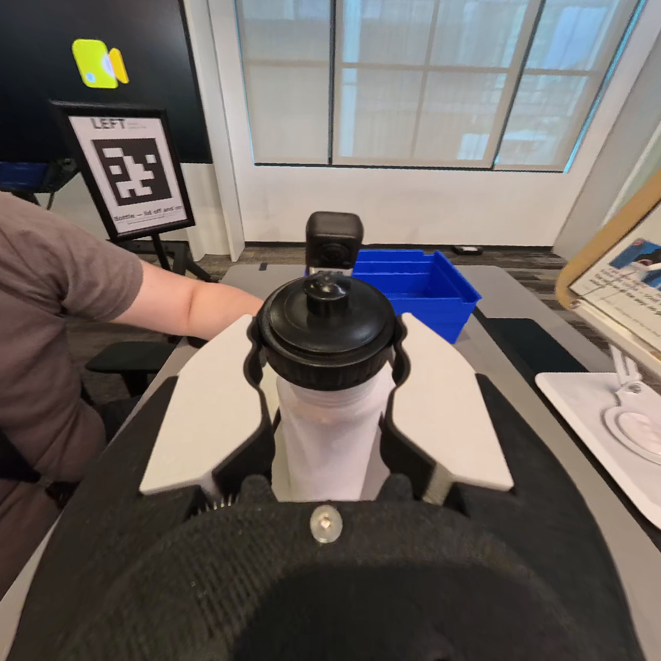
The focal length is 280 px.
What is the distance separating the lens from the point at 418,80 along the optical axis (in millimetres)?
2295

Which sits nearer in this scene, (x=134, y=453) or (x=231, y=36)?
(x=134, y=453)

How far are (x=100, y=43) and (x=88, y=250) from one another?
1.268 meters

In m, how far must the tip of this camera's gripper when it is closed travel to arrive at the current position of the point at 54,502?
0.455

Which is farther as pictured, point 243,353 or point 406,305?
point 406,305

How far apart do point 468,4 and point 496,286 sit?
8.987ft

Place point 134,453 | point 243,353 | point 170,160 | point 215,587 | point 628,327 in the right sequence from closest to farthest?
point 215,587
point 134,453
point 243,353
point 628,327
point 170,160

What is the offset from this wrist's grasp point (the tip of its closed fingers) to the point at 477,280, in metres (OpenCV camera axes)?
(0.384, -0.125, 0.575)

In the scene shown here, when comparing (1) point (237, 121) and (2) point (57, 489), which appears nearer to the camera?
(2) point (57, 489)

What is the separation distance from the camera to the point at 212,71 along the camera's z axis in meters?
2.078

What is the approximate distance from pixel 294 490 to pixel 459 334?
42.5 cm

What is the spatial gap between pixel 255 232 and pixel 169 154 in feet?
7.152

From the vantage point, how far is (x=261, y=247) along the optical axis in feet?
9.708

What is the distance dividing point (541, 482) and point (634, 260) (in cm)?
41.1

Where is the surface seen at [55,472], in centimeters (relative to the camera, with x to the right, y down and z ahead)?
(-35.1, 18.2, 35.5)

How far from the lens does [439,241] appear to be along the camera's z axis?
2988 mm

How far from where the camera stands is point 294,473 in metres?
0.206

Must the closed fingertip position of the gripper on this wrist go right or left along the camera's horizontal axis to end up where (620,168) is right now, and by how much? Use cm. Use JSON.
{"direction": "right", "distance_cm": 247.9}

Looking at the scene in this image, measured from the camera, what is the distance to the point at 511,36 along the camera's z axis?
2157 millimetres

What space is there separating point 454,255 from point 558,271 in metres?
0.931

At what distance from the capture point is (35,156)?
3.902 ft

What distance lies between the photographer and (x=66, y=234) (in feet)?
1.123

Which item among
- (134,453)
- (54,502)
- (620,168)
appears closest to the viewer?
(134,453)

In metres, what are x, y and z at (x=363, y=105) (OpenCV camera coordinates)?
(0.279, -1.930, 2.375)

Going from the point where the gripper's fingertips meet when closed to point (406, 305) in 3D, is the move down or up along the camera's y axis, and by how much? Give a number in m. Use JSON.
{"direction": "up", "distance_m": 0.034}

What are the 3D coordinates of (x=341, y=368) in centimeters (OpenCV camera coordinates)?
(0.4, 1.6, 11.4)

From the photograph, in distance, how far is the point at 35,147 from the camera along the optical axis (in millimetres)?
1174
